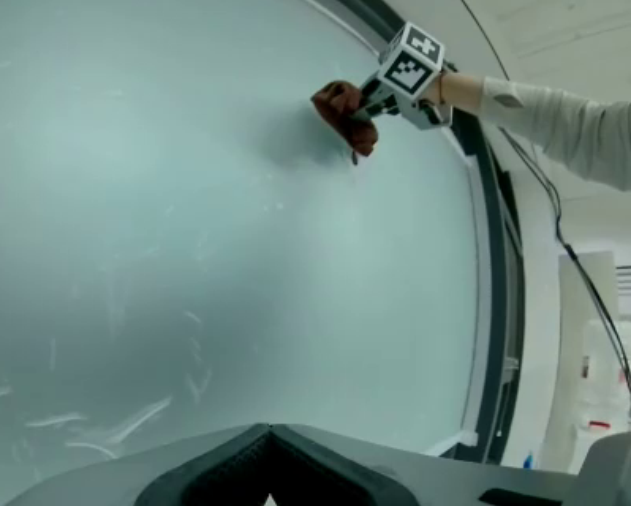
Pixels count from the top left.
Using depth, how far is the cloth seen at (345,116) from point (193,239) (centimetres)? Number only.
34.7

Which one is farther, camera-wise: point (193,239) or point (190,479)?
point (193,239)

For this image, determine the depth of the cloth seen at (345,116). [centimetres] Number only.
42.6

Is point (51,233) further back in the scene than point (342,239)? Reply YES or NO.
NO.

